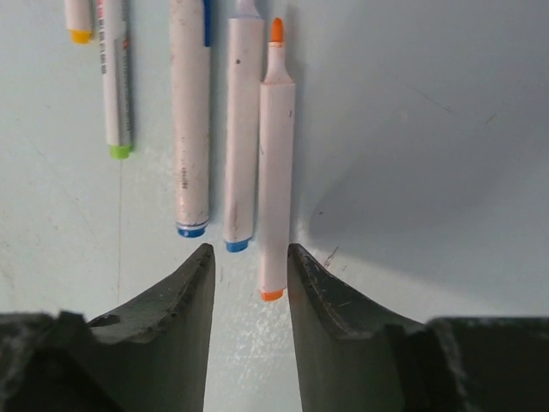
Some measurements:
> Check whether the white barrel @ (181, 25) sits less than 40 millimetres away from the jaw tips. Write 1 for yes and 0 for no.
0
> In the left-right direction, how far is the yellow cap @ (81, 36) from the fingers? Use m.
left: 0.074 metres
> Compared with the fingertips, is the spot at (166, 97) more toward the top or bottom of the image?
top
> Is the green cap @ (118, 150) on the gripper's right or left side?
left
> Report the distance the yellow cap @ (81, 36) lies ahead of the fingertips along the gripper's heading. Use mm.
approximately 78 millimetres
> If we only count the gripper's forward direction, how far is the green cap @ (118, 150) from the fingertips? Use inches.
approximately 1.9 inches
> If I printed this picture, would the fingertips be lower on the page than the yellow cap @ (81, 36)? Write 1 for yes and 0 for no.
1
